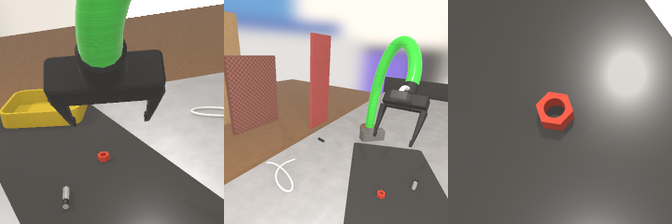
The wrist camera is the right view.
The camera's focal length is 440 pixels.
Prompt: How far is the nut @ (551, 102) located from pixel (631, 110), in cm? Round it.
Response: I get 5 centimeters.

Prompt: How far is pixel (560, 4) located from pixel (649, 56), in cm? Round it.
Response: I get 7 centimeters.

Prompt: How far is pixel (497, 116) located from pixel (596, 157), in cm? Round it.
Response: I get 6 centimeters.

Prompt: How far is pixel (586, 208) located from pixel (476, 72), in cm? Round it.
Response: I get 11 centimeters.

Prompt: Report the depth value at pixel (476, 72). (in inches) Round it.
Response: It's about 11 inches away.

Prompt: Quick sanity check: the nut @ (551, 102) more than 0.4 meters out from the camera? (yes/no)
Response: No.

